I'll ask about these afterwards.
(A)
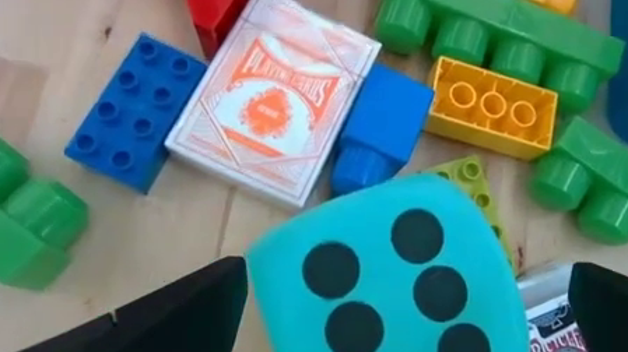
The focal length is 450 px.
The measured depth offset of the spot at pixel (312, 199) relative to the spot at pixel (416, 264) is 0.08 m.
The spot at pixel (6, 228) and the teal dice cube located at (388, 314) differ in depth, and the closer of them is the teal dice cube located at (388, 314).
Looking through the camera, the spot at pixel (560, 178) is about 0.21 m away.
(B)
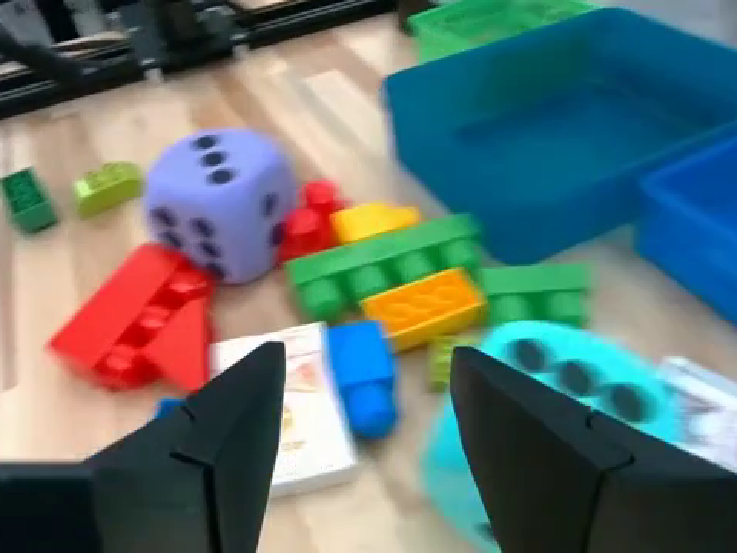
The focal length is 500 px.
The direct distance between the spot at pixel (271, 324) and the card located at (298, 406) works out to 0.07 m.
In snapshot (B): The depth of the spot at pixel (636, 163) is 0.33 m.
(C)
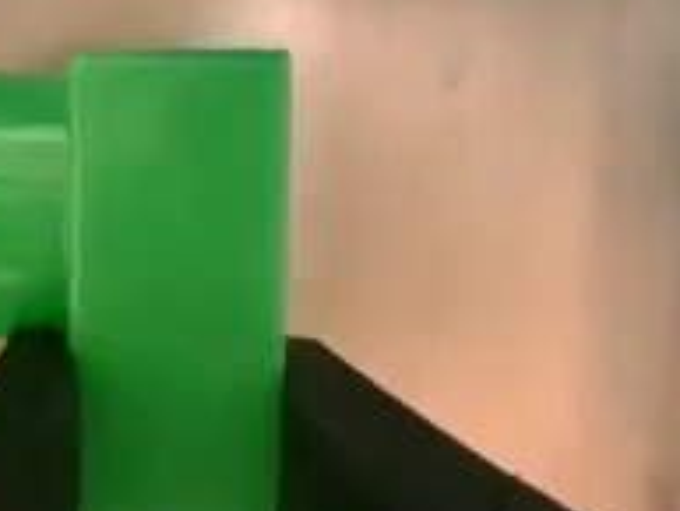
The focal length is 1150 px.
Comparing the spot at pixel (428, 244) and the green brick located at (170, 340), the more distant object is the spot at pixel (428, 244).
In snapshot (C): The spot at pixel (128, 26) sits 0.12 m from the camera.
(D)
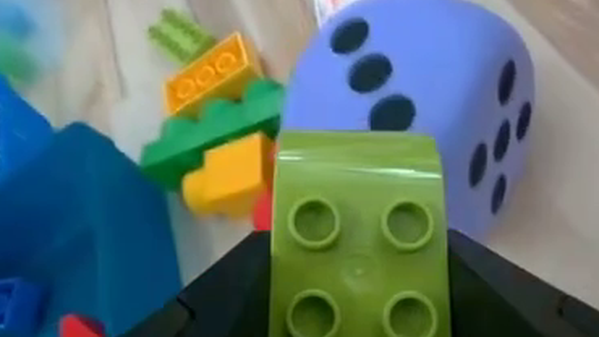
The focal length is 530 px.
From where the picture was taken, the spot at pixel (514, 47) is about 0.19 m away.
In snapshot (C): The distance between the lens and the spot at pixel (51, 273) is 0.10 m.
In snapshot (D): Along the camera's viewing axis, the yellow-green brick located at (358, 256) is 0.09 m out.
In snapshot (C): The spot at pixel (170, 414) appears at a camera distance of 0.10 m.
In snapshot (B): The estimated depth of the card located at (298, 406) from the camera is 0.27 m.
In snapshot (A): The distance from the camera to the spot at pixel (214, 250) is 0.21 m.
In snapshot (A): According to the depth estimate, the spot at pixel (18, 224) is 0.18 m from the camera.
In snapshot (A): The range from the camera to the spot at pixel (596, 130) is 0.21 m.
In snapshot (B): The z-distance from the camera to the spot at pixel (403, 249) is 0.33 m.
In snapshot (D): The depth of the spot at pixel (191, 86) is 0.34 m.
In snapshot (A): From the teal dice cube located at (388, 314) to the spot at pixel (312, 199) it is 0.10 m.
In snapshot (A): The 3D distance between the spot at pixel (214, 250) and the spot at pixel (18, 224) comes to 0.07 m.
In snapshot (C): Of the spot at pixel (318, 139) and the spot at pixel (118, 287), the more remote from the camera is the spot at pixel (318, 139).
